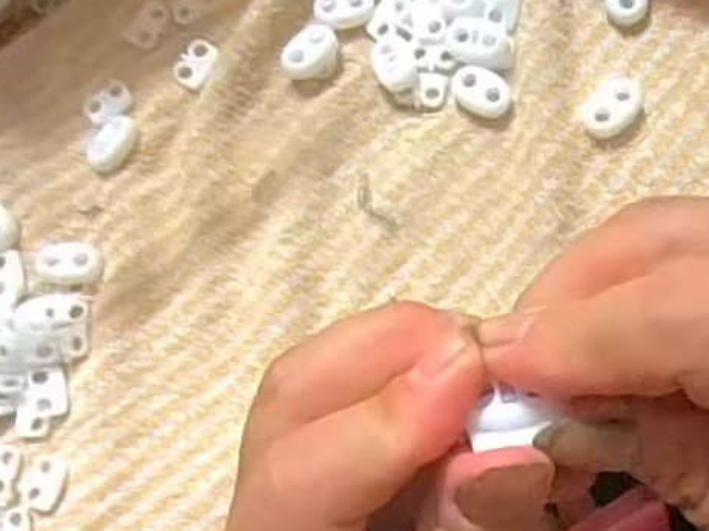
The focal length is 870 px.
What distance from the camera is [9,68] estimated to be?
364 mm

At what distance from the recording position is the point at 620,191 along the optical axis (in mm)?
295

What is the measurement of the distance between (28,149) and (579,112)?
20.8cm

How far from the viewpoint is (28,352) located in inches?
12.73

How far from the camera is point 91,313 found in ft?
1.074

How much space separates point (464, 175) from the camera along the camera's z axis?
30.8 centimetres

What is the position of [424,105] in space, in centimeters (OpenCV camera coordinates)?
(2.6, -5.7, 31.8)

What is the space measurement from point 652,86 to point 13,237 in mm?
241

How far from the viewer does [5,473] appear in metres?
0.321

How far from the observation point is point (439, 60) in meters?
0.319

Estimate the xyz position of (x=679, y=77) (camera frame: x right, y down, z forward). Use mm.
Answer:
(114, -66, 299)

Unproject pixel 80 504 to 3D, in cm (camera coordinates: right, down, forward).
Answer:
(-9.5, 8.5, 31.3)

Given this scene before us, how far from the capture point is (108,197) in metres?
0.337

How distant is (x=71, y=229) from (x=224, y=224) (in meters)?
0.059

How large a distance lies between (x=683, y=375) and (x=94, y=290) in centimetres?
25.1

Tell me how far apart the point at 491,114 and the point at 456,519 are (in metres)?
0.187

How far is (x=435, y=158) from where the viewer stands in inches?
12.30
